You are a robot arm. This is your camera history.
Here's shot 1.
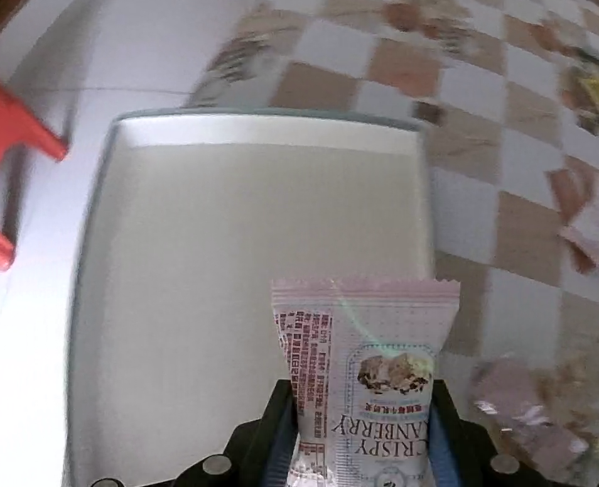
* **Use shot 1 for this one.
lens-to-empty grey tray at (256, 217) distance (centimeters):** 25
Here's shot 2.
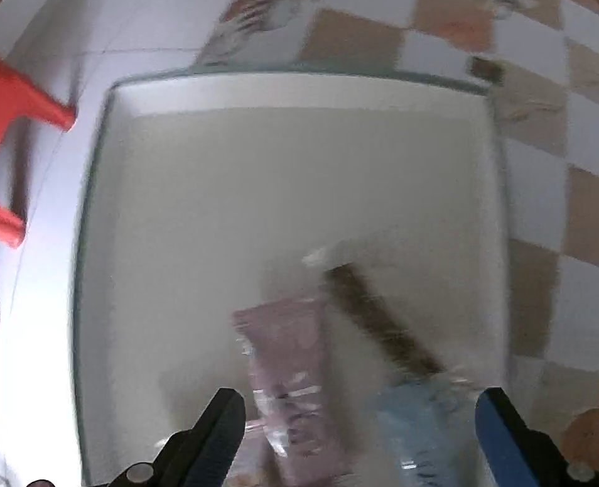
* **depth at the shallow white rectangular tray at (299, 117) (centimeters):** 21
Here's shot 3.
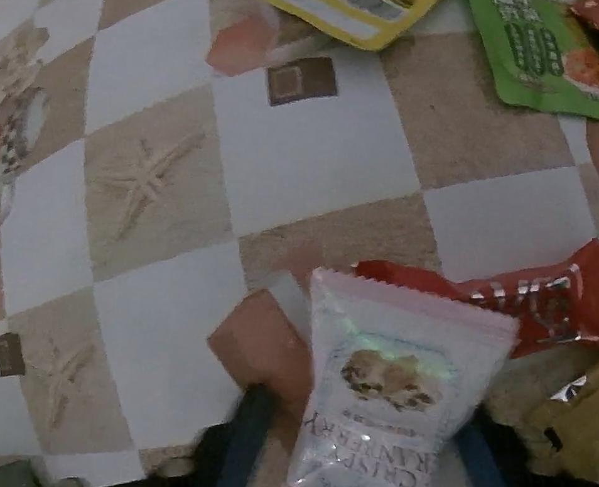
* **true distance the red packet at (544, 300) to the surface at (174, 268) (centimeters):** 12
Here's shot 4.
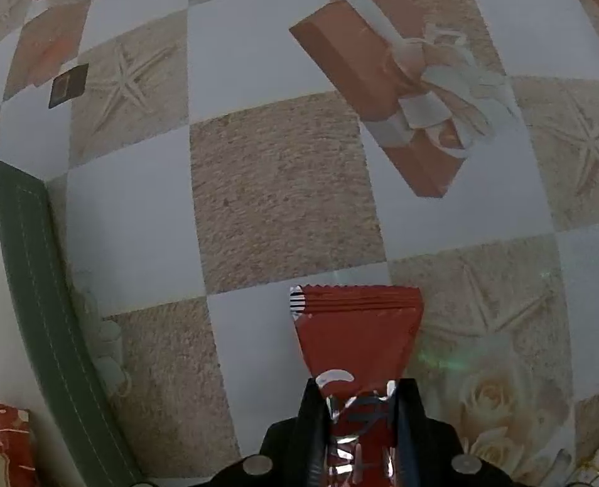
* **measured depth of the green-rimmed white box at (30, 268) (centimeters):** 12
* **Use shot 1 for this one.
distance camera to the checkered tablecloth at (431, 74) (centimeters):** 31
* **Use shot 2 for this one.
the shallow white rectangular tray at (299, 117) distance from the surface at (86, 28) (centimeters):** 122
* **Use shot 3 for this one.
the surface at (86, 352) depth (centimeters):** 13
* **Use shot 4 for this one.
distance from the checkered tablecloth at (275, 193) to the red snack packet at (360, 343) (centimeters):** 6
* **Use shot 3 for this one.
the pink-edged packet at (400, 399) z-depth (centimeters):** 9
